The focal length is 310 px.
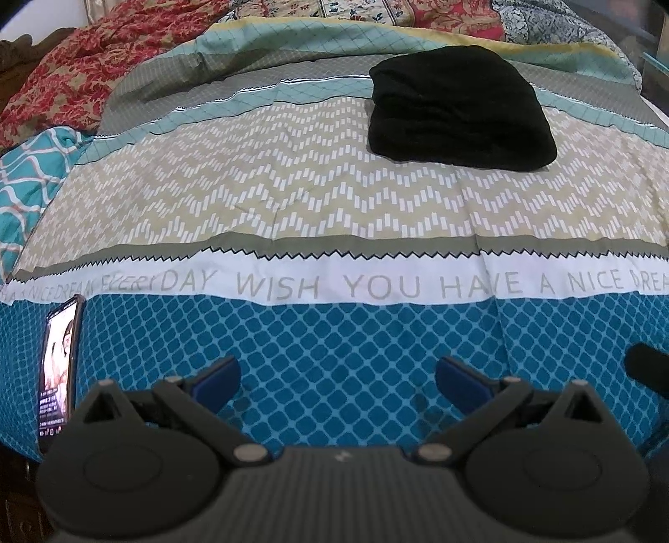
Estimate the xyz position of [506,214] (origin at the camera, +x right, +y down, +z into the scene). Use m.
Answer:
(0.144, -0.064, 0.243)

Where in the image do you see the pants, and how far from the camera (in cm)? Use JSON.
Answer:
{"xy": [460, 109], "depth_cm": 26.3}

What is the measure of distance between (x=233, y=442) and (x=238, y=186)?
260mm

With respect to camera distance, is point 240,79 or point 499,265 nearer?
point 499,265

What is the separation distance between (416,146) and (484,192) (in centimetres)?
8.0

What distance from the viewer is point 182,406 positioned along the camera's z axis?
0.07m

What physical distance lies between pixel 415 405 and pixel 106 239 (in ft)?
1.14

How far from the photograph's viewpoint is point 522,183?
0.26m

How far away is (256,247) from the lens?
0.24 m

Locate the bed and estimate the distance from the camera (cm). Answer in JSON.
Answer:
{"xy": [292, 196], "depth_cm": 27.3}

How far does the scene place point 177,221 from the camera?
26.5 cm

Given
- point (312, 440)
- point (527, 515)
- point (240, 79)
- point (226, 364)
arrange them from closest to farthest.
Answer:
point (527, 515) < point (226, 364) < point (312, 440) < point (240, 79)

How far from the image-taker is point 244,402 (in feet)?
0.57

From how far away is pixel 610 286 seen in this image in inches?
7.18

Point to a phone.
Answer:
(58,376)

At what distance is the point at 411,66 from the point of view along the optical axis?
12.09 inches

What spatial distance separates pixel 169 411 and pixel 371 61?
23.07 inches

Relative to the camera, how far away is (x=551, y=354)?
0.17 meters

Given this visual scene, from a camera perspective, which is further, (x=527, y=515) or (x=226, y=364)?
(x=226, y=364)

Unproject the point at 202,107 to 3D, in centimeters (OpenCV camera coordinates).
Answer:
(-24.8, -31.6, 44.4)
